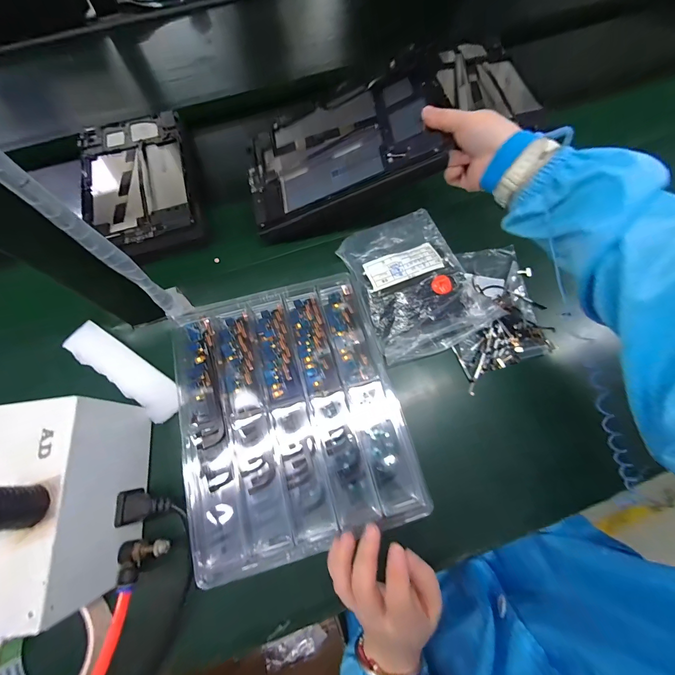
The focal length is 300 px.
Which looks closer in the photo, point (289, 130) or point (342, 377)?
point (342, 377)

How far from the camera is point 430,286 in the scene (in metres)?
0.370

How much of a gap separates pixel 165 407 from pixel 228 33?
0.981 meters

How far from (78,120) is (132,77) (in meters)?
0.182

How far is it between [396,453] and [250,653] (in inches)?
30.71

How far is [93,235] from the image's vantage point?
253 millimetres

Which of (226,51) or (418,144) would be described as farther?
(226,51)

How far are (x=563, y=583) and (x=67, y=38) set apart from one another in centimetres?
119.6

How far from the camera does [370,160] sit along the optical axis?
0.350 m

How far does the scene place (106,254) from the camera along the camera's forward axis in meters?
0.267

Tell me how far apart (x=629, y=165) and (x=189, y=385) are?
43.1cm

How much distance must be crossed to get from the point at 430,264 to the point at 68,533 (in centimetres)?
41.9

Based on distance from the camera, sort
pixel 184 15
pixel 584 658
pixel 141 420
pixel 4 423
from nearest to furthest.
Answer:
1. pixel 584 658
2. pixel 4 423
3. pixel 141 420
4. pixel 184 15

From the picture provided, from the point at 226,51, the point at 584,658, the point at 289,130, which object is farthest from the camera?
the point at 226,51

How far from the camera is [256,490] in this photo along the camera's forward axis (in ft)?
0.972

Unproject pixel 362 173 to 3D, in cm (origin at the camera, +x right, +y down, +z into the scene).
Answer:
(2.9, -19.1, 35.4)

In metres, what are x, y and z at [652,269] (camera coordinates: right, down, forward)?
(0.229, -0.049, 0.221)

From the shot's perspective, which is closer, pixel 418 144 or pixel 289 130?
pixel 418 144

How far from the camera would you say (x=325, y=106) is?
1.264 feet

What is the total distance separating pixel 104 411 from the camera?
0.909ft

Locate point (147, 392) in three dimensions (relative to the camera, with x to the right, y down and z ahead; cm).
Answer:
(-22.2, 6.4, 35.6)

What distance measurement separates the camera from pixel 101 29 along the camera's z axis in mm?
620

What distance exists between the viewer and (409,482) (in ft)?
0.975
